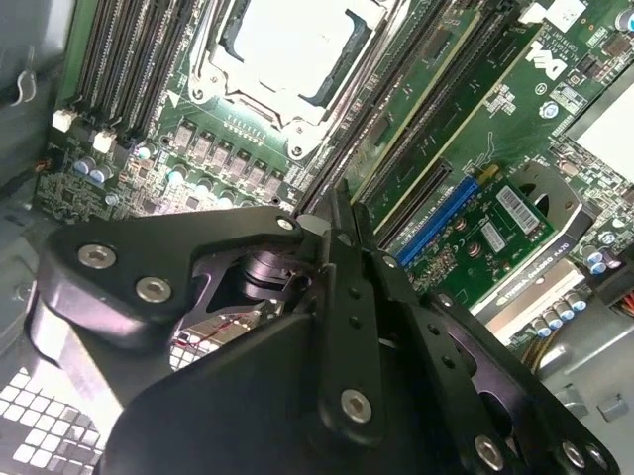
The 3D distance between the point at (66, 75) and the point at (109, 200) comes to 6.8 centimeters.
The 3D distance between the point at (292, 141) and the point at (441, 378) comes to 14.8 centimeters.
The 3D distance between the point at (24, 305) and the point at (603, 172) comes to 29.4 centimeters.
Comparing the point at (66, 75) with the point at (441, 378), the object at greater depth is the point at (66, 75).
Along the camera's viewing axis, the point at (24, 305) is 18.0 centimeters out.
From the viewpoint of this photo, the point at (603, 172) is 20.3 centimeters away.
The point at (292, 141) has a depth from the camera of 20.1 centimeters.
